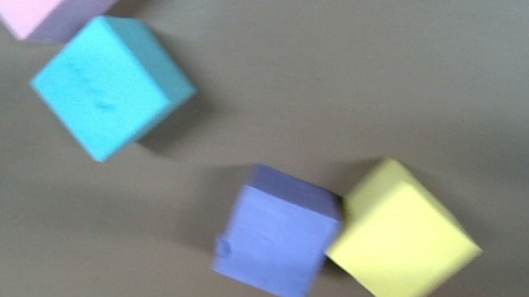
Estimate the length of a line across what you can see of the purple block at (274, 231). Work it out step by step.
Actual span ≈ 6.1 cm
Opposite edges: (233, 212), (325, 256)
Span in pixels = sqrt((325 - 233)^2 + (256 - 212)^2) = 102 px
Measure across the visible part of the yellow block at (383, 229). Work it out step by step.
Actual span ≈ 8.2 cm
Opposite edges: (349, 195), (439, 284)
Span in pixels = sqrt((439 - 349)^2 + (284 - 195)^2) = 127 px
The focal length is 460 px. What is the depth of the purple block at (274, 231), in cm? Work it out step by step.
Depth = focal length * actual span / span in pixels = 460 * 6.1 / 102 = 27.5 cm
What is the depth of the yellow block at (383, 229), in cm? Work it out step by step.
Depth = focal length * actual span / span in pixels = 460 * 8.2 / 127 = 29.7 cm
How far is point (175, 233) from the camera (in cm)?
35.0
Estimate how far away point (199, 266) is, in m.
0.357
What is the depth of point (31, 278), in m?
0.379
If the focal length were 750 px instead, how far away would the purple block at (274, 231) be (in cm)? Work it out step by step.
Depth = focal length * actual span / span in pixels = 750 * 6.1 / 102 = 44.9 cm
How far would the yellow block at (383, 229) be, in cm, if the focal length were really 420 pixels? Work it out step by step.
Depth = focal length * actual span / span in pixels = 420 * 8.2 / 127 = 27.1 cm
